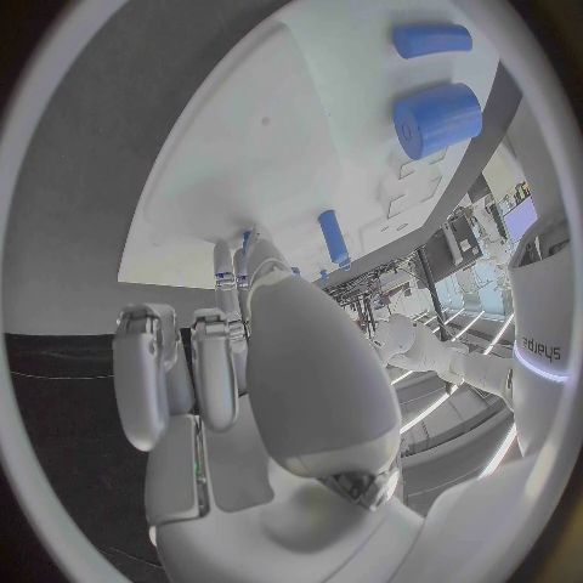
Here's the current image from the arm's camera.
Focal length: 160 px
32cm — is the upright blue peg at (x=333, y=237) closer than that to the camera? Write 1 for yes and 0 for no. 1
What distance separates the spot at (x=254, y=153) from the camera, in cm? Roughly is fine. around 8cm
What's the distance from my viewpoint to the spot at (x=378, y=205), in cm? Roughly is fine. around 17cm
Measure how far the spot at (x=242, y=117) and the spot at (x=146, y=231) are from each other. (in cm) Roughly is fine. around 11cm
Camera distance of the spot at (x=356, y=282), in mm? around 688mm
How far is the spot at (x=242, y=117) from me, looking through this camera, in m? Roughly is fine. around 0.06m
